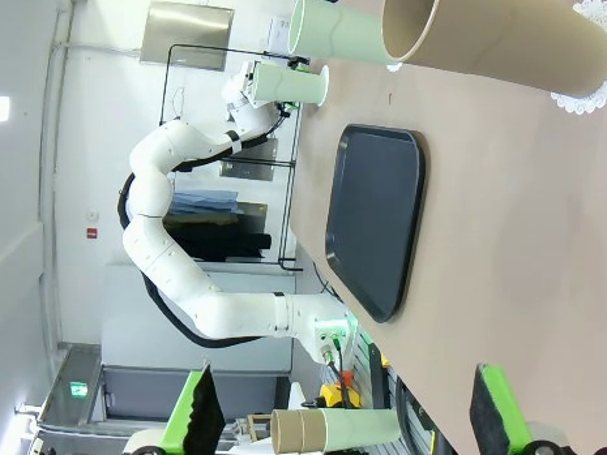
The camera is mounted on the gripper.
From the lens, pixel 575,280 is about 318 mm away.
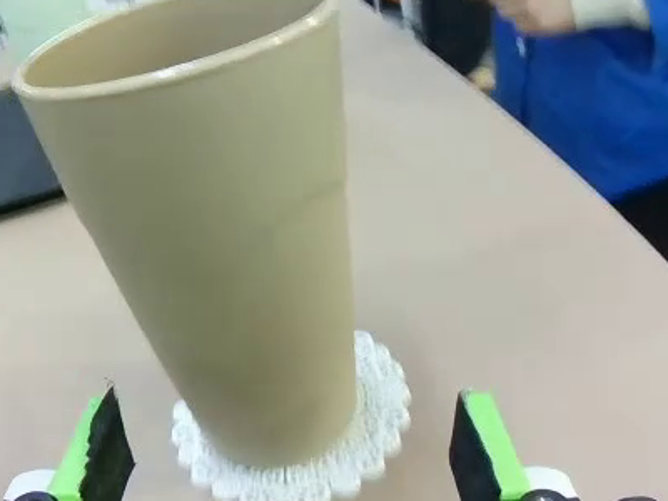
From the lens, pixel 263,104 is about 122 mm away.
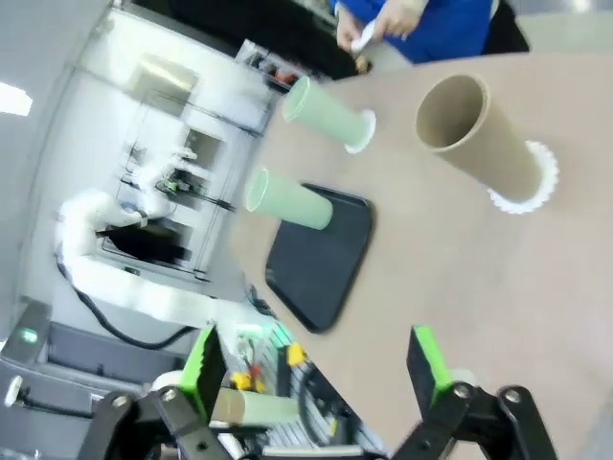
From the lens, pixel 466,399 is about 90 mm away.
